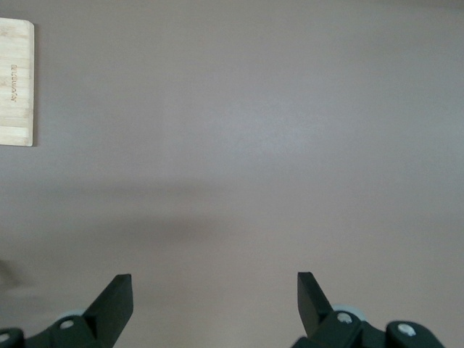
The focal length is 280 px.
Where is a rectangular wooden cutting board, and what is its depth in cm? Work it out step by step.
Location: (17, 32)
Edge pixels: (17, 19), (17, 145)
Size in the image = 145 - 19 = 126 px
Real size ~ 24.0 cm
Depth = focal length * real size / size in the image = 280 * 24.0 / 126 = 53.3 cm
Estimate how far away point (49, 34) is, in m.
0.552
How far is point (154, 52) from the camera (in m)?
0.564
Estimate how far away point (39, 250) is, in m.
0.581
